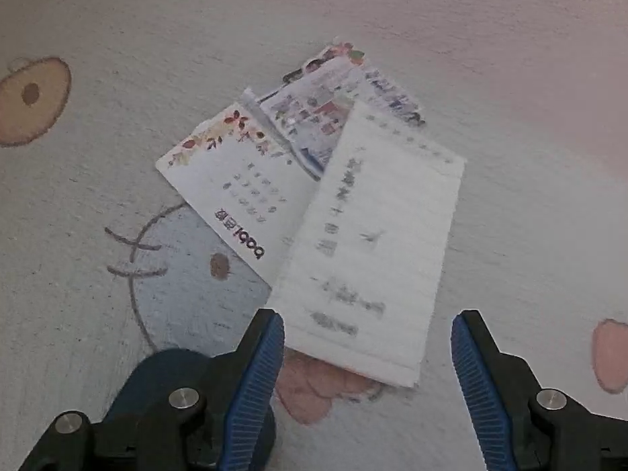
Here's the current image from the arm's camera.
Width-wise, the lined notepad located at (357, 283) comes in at 2.7in.
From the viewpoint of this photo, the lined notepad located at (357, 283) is 6.8in away.
